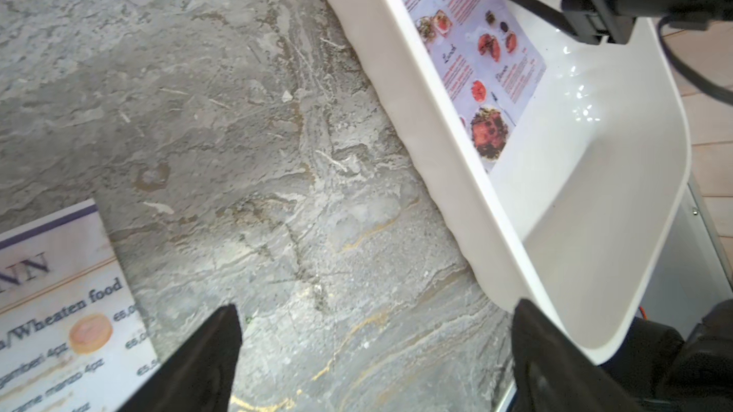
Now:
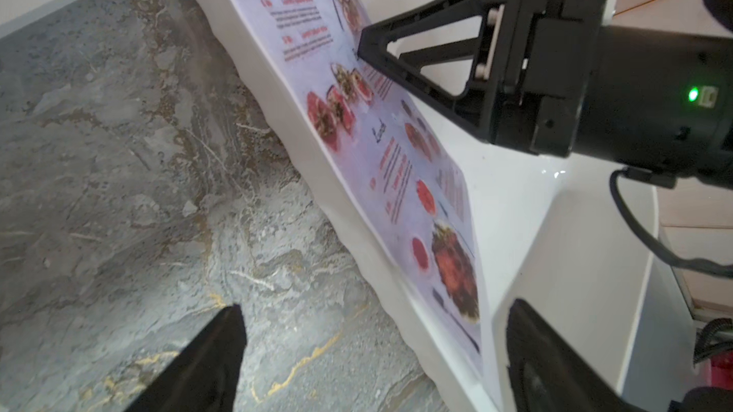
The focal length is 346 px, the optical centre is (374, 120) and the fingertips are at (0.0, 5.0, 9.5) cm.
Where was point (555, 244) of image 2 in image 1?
[586, 186]
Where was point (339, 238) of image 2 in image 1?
[399, 137]
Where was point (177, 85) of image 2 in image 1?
[278, 2]
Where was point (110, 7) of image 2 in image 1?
out of view
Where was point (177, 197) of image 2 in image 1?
[279, 86]
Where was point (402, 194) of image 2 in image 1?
[457, 93]
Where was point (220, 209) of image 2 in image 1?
[308, 101]
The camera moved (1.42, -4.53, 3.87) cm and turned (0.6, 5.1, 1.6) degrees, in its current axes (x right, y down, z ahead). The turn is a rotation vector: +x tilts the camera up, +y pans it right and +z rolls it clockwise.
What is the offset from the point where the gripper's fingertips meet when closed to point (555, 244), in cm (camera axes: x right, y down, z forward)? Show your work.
Match in image 1: (586, 186)
Lens distortion: small
With the camera's turn undone = (586, 186) rotated by (-0.6, -5.1, -1.6) degrees = (548, 181)
Disparity in y = 181 - 244 = -63 px
Pixels from centre = 181 - 120 = 61 px
Depth = (focal length × move down - pixels from centre × move ahead) / disparity = (346 × (-4.53) - 61 × 3.87) / (-63) = (-1567.38 - 236.07) / (-63) = -1803.45 / (-63) = 28.6 cm
Right of the camera ≈ 15.0 cm
Down from the camera ≈ 9.7 cm
From the fingertips = (right, down, depth) - fingertips = (15.0, 9.7, 28.6) - (0.0, 5.0, 9.5) = (15.0, 4.7, 19.1) cm
Would the fingertips close on that exact spot? no
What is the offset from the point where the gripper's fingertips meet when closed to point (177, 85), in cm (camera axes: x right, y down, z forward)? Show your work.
Match in image 1: (278, 2)
Lens distortion: small, but non-square pixels can throw off triangulation
Depth ≈ 15.6 cm
Right of the camera = (x - centre x) × depth / focal length = (177 - 374) × 15.6 / 346 = -8.9 cm
Down from the camera = (y - centre y) × depth / focal length = (85 - 120) × 15.6 / 346 = -1.6 cm
From the fingertips = (right, down, depth) - fingertips = (-8.9, -1.6, 15.6) - (0.0, 5.0, 9.5) = (-8.9, -6.6, 6.1) cm
Would the fingertips close on that exact spot? no
